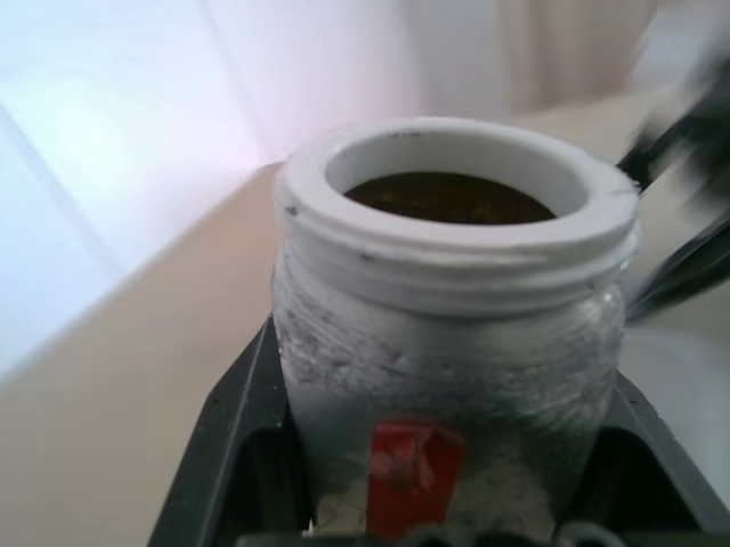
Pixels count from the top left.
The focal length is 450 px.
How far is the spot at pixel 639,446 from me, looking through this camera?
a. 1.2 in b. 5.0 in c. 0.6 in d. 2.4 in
d
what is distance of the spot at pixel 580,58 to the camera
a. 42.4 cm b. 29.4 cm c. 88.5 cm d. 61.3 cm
c
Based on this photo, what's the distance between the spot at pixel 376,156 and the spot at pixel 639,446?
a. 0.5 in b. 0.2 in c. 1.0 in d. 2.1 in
d
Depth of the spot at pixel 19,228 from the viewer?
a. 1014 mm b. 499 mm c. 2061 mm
b
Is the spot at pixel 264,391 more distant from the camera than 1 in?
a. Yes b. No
a
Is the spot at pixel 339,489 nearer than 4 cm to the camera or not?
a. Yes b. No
b
